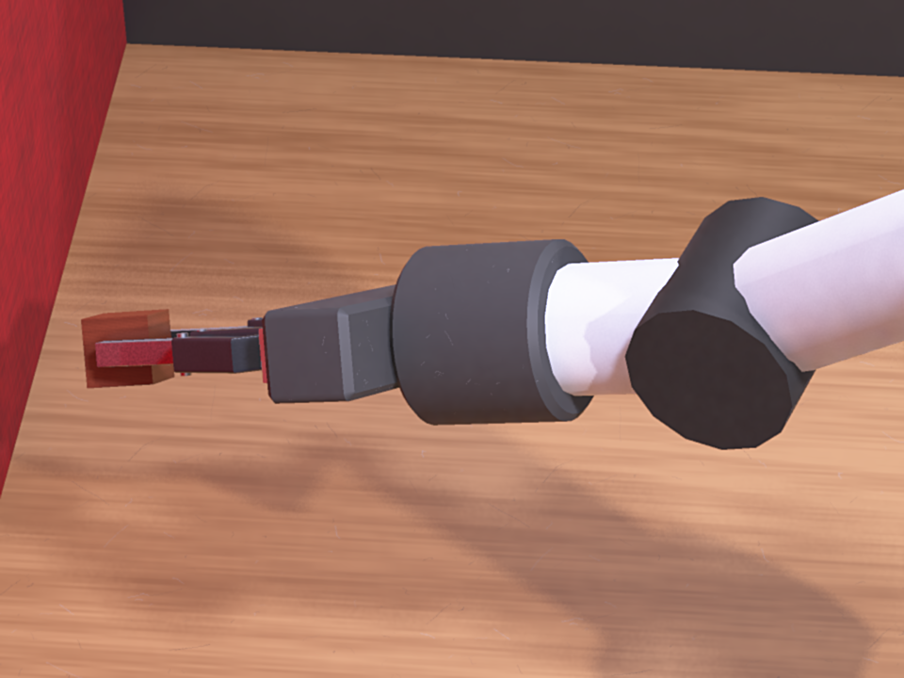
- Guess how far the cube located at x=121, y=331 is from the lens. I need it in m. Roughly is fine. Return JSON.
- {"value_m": 1.3}
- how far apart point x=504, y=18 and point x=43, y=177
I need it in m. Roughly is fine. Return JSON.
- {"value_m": 0.3}
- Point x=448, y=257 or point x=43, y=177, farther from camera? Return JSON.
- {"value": "point x=43, y=177"}
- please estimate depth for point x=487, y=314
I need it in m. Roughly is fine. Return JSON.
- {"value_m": 1.2}
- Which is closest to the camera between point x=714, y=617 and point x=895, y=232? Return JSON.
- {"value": "point x=895, y=232"}
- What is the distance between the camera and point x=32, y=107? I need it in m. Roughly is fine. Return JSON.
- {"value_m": 1.5}
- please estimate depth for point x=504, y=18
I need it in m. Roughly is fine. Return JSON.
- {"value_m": 1.7}
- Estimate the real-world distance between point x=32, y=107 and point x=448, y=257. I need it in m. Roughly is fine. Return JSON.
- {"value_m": 0.3}
